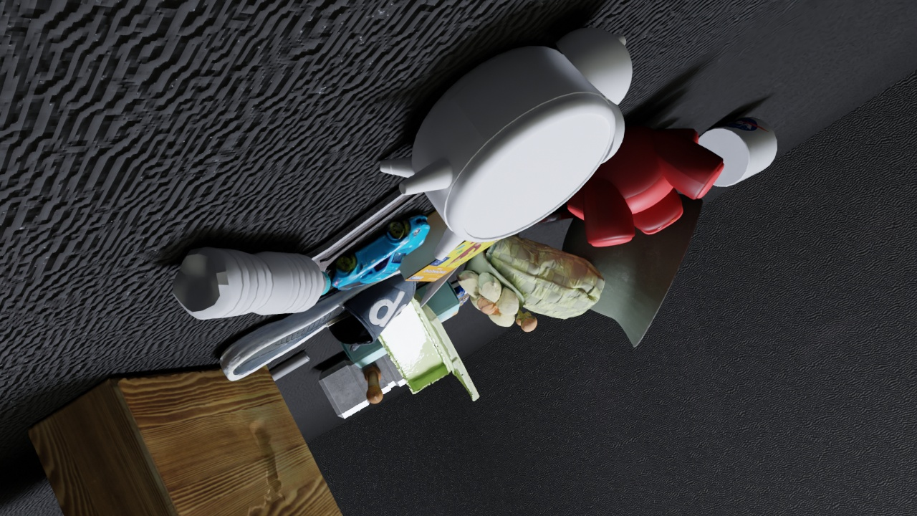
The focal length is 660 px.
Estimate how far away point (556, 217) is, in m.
0.945
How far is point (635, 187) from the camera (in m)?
0.688
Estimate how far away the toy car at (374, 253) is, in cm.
59.5
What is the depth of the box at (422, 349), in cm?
87.8
